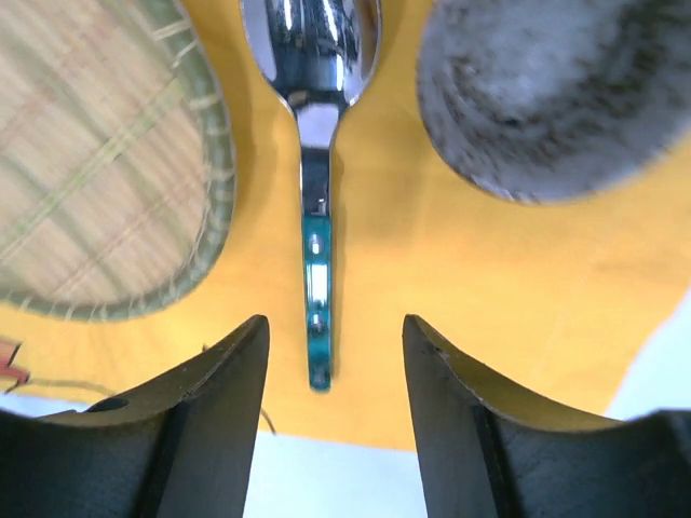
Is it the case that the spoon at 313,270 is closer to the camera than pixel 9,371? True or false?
True

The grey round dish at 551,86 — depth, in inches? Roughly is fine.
About 5 in

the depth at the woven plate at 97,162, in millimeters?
About 167 mm

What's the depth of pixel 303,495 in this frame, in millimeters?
About 336 mm

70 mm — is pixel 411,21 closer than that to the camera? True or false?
False

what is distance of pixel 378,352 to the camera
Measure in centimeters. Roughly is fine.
About 22 cm

